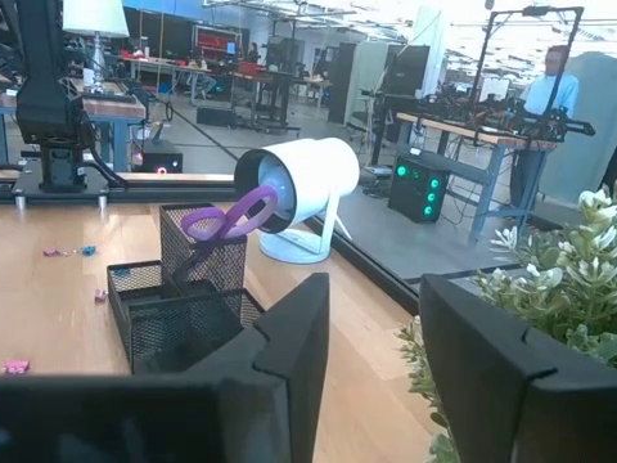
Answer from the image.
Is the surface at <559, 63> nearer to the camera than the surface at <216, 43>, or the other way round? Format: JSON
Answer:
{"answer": "surface at <559, 63>"}
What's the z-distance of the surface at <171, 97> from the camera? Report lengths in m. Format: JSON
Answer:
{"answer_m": 4.45}
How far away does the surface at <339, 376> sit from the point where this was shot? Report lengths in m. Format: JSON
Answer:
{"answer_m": 0.37}
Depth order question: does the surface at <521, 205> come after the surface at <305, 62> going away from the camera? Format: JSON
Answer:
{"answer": false}
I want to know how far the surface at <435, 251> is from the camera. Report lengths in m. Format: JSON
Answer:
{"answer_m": 3.12}
